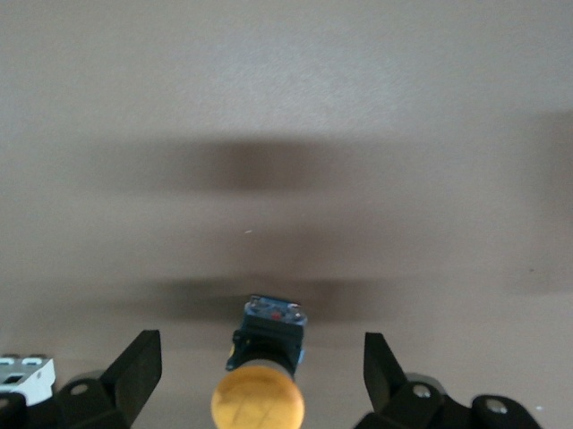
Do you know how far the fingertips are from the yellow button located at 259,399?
about 28 millimetres

